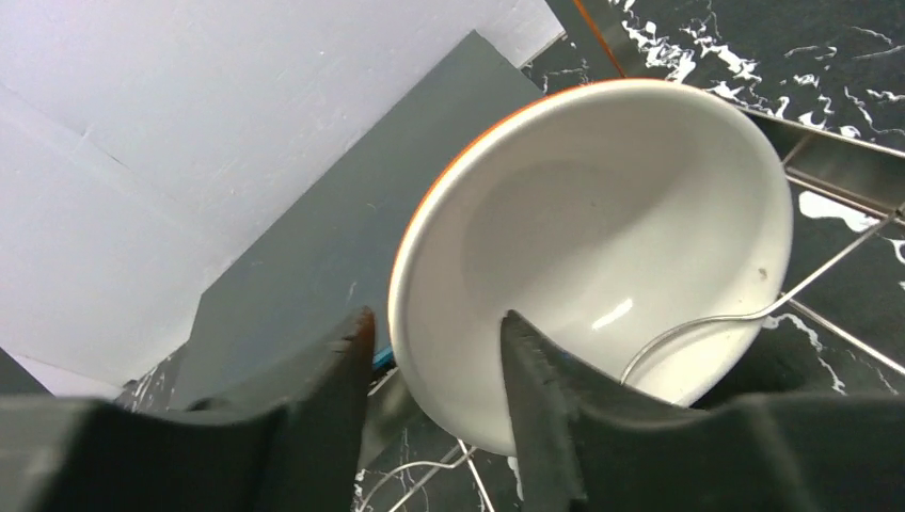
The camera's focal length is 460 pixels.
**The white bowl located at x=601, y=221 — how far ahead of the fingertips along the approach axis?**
About 0.9 inches, forward only.

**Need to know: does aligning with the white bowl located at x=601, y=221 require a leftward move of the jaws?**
No.

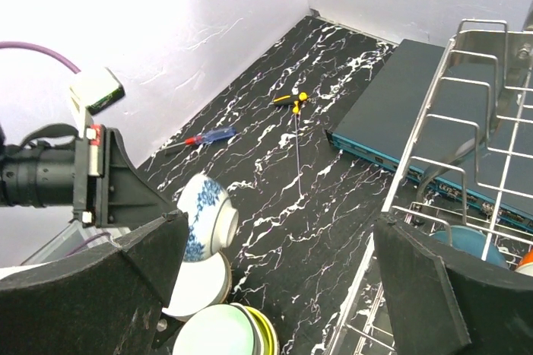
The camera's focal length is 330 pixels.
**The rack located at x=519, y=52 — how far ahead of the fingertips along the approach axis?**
About 5.0 inches, forward only.

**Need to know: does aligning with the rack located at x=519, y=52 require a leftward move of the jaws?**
No.

